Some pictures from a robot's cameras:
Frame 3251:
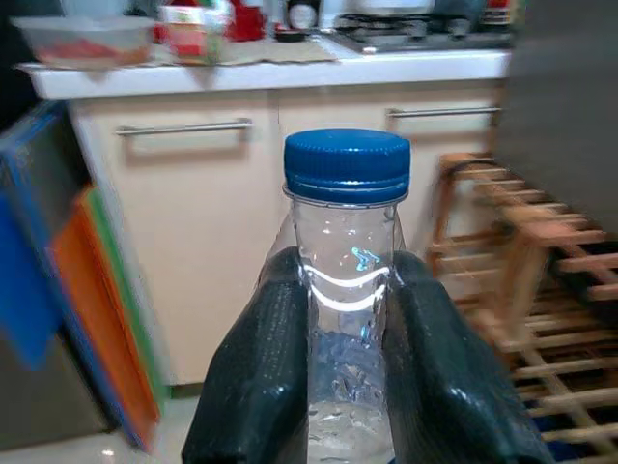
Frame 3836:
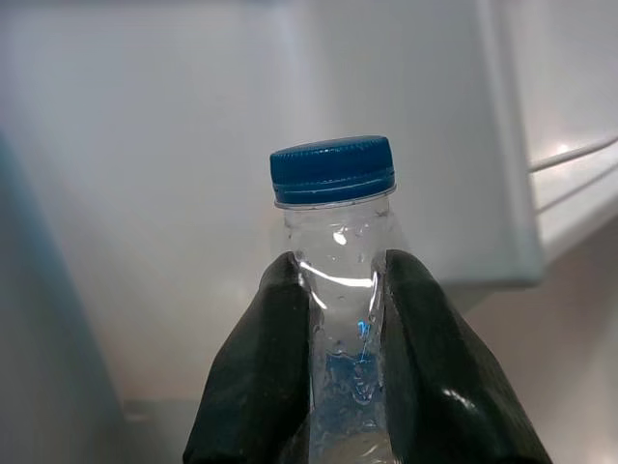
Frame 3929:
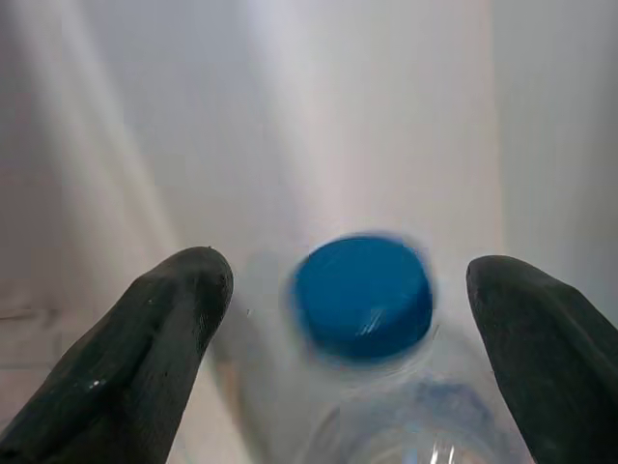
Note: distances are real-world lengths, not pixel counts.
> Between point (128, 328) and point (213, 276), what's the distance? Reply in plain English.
Looks like 0.026 m.
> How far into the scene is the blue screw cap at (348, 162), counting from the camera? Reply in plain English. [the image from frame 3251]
I'd say 0.075 m.
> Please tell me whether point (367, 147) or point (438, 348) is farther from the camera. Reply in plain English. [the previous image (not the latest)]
point (367, 147)
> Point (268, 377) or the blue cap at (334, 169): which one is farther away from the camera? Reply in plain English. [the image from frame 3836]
Probably the blue cap at (334, 169).
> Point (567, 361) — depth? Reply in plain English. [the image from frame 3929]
Depth: 0.065 m.
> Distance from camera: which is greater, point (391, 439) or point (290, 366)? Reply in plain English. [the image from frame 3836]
Point (391, 439) is further away.
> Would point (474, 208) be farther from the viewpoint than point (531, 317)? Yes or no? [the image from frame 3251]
Yes.
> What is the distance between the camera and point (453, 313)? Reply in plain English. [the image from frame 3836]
Estimated at 0.073 m.
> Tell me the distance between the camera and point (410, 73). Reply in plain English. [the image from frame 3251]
Point (410, 73) sits about 0.615 m away.
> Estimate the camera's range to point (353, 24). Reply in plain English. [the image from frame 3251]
About 0.896 m from the camera.
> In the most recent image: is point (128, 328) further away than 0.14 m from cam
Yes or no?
No.
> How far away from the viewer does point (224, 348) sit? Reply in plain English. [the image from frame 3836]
0.069 m from the camera.
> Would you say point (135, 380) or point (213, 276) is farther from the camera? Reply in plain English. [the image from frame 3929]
It's point (213, 276).
